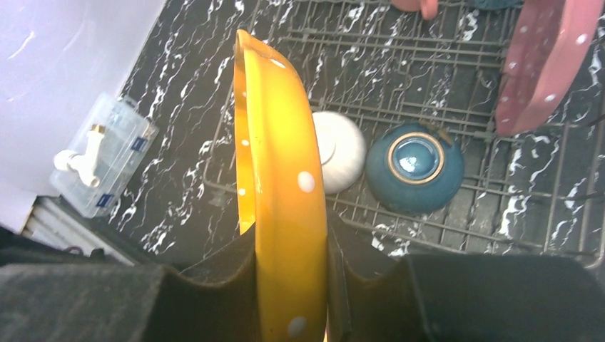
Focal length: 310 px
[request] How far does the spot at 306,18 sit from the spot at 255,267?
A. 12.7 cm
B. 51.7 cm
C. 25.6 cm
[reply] B. 51.7 cm
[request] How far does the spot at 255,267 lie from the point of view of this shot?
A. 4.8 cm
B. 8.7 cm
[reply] B. 8.7 cm
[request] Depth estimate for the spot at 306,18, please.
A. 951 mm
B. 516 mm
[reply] B. 516 mm
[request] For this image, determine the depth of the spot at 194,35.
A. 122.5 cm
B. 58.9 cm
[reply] B. 58.9 cm
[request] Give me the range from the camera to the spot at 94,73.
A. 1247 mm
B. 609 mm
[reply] B. 609 mm
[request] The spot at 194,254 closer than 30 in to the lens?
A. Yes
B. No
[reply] A. Yes
